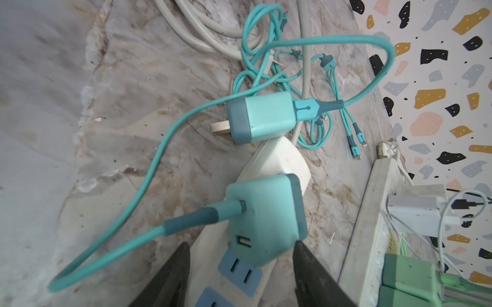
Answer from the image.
1. How do I get my jaws over to the long power strip near (x=226, y=283)? Need all three directions. Answer in mm. Format: JSON Use signs: + is right and down and forward.
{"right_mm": -10, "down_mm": 22, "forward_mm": -4}
2. How do I get my jaws over to the teal plug near (x=265, y=231)? Need all three directions. Answer in mm. Format: JSON Use signs: + is right and down and forward.
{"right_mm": 12, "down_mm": -13, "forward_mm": 1}
